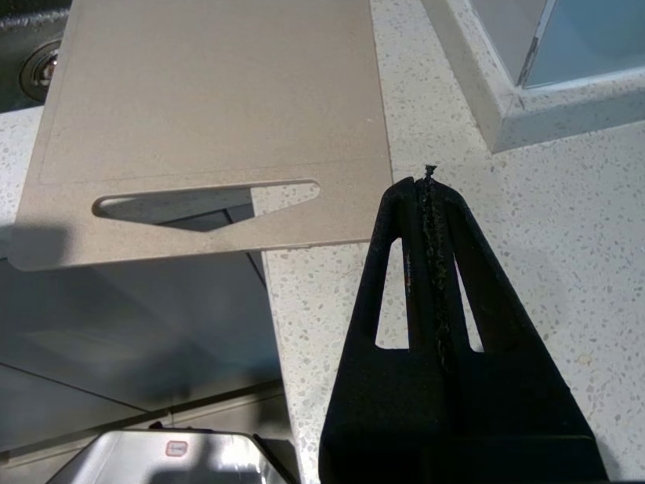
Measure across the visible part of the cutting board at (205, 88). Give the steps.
Real size ≈ 24.7 cm
Edges: (47, 102), (377, 73)
Apparent size = √((377 − 47)² + (102 − 73)²) = 331 px
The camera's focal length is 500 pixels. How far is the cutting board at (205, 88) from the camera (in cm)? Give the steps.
Depth = focal length × real size / apparent size = 500 × 24.7 / 331 = 37.3 cm
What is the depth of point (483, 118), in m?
0.35
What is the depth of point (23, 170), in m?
0.35
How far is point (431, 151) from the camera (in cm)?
35.5
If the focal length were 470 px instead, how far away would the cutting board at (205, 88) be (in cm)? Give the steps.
Depth = focal length × real size / apparent size = 470 × 24.7 / 331 = 35.1 cm
